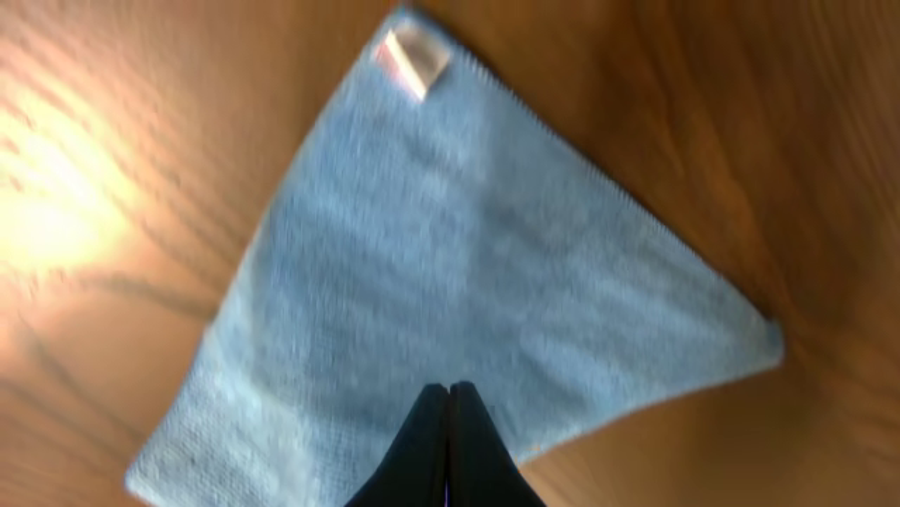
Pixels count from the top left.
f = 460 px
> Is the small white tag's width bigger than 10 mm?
Yes
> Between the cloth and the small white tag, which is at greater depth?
The cloth
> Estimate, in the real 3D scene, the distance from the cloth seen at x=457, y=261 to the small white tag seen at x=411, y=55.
84 mm
